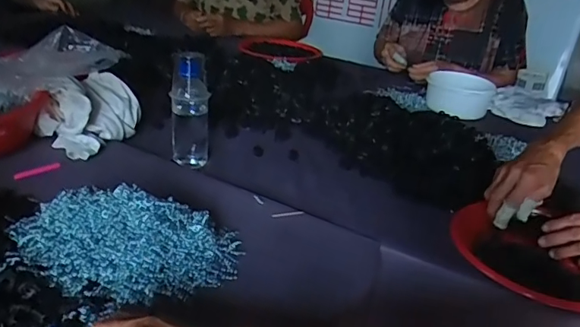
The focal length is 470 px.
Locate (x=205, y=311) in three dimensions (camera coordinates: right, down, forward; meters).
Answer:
(-0.087, 0.151, 0.487)

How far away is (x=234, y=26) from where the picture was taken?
1798 millimetres

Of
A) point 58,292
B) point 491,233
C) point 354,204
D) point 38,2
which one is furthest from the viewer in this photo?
point 38,2

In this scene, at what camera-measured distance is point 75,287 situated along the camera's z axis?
1.546ft

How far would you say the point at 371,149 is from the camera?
2.961ft

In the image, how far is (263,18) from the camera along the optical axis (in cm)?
175.5

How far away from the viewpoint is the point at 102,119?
80.8 cm

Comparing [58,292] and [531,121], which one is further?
[531,121]

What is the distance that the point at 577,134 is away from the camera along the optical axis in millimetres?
744

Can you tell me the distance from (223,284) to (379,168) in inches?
16.54

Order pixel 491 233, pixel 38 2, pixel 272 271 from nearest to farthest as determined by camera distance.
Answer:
pixel 272 271, pixel 491 233, pixel 38 2

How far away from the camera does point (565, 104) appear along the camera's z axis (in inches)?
48.25

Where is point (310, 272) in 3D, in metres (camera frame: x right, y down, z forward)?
(0.027, 0.144, 0.627)

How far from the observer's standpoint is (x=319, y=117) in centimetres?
101.9

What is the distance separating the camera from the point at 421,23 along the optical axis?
57.37 inches

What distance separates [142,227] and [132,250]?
0.090 feet

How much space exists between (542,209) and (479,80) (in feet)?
1.814

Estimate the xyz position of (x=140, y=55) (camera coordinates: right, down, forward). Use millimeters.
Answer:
(-401, -291, 1274)

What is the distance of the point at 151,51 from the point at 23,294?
951 mm

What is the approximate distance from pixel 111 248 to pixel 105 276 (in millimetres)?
34

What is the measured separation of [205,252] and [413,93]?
0.905 meters

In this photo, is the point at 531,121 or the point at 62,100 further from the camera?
the point at 531,121

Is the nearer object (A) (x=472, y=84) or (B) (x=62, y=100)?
(B) (x=62, y=100)
